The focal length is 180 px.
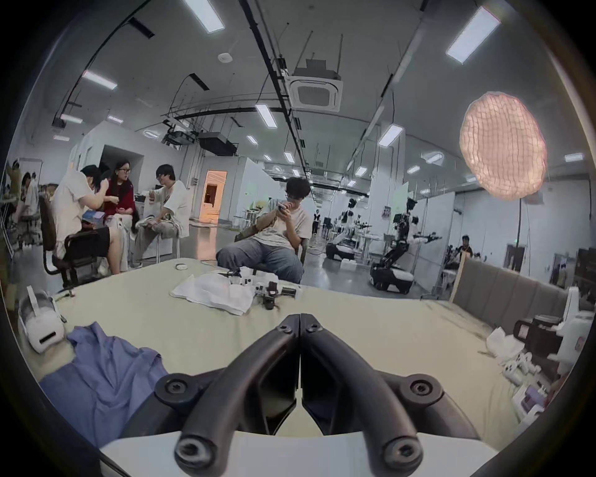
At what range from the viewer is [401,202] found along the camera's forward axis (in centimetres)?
365.8

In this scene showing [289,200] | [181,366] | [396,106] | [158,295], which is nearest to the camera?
[181,366]

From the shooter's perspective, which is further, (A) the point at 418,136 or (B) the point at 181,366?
(A) the point at 418,136

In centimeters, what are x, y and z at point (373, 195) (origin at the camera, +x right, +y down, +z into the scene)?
(260.3, -151.3, 560.7)

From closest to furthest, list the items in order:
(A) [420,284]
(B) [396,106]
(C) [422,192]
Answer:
(A) [420,284] → (B) [396,106] → (C) [422,192]

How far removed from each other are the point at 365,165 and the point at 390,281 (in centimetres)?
577.0

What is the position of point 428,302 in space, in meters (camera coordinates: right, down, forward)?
(0.880, 0.431, 0.930)

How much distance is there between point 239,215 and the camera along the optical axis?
22.694 feet

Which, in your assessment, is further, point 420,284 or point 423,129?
point 423,129

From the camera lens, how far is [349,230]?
4087mm

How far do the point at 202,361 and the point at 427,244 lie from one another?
11.943 ft

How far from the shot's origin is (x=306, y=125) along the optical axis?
6.253 meters

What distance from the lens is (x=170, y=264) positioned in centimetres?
87.4

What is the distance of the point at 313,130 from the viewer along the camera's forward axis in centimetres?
646.3

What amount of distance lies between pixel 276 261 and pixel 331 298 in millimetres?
504

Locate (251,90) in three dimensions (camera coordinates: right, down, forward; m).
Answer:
(-1.389, -4.398, 3.887)

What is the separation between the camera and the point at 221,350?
38.9cm

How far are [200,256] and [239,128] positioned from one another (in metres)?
6.158

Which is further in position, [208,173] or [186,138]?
[208,173]

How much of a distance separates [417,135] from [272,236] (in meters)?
6.973

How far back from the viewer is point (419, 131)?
459.7 cm

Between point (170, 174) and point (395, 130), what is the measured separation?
4.526 metres

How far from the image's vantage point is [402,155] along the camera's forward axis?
17.207 ft
